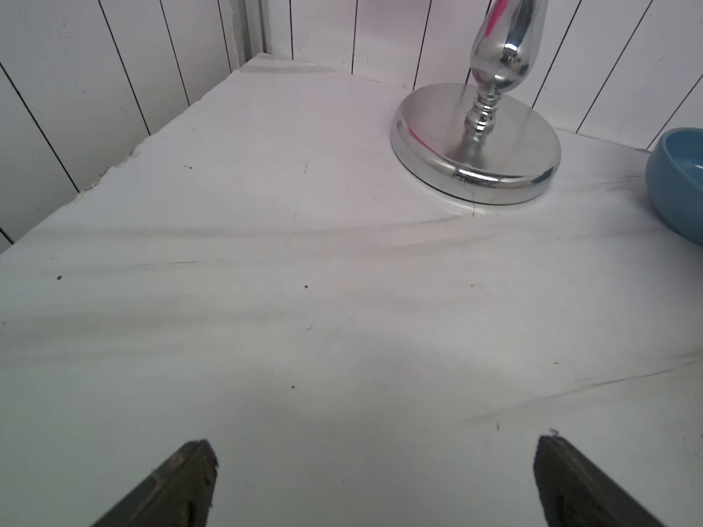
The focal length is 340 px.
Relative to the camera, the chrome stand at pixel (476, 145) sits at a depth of 27.5 centimeters.
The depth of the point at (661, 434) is 16.8 centimeters.
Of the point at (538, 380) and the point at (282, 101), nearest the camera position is the point at (538, 380).
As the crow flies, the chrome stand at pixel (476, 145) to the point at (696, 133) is 18.7 centimeters.
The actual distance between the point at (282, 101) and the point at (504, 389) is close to 30.2 centimeters.
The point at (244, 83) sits 35.5 centimeters from the camera.
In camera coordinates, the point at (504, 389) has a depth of 17.5 centimeters.
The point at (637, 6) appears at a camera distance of 29.7 centimeters.
